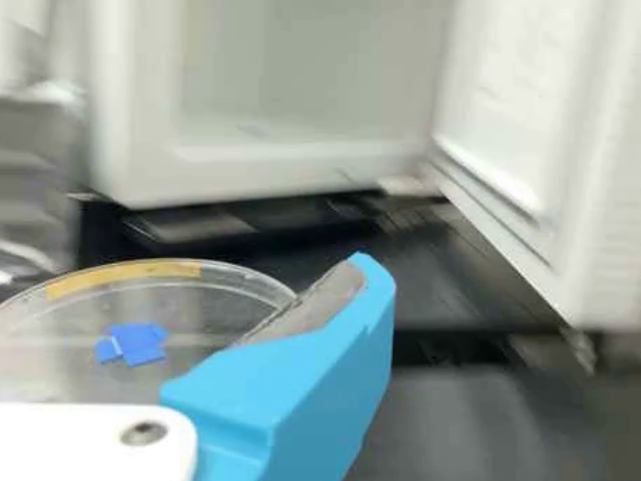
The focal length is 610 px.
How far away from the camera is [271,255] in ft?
1.478

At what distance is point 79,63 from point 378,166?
26.3 centimetres

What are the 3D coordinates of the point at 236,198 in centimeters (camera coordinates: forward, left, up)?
(46.5, 6.4, 3.2)

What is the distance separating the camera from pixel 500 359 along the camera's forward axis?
38.9cm

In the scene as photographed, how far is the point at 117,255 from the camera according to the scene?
432mm

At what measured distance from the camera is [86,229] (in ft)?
1.543

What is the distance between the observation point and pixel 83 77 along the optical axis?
0.425 m

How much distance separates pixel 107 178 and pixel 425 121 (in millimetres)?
305

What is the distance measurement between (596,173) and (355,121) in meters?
0.369

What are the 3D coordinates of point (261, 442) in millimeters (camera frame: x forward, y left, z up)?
(74, 7, -24)

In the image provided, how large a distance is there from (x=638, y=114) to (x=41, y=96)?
322 mm

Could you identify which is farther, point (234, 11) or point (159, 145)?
point (234, 11)

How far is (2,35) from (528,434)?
35.0 cm

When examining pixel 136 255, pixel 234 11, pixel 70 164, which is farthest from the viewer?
pixel 234 11

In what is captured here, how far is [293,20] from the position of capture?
1.989 ft

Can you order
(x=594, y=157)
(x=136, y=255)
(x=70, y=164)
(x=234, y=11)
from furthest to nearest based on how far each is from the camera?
1. (x=234, y=11)
2. (x=136, y=255)
3. (x=70, y=164)
4. (x=594, y=157)

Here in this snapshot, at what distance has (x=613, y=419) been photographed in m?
0.286

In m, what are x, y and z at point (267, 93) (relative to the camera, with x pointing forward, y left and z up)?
(0.633, 0.056, 0.154)

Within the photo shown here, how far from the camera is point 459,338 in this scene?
14.80 inches

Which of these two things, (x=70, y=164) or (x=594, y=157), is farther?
(x=70, y=164)

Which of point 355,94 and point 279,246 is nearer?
point 279,246

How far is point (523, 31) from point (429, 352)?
0.216 meters

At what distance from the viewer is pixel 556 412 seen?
0.942ft
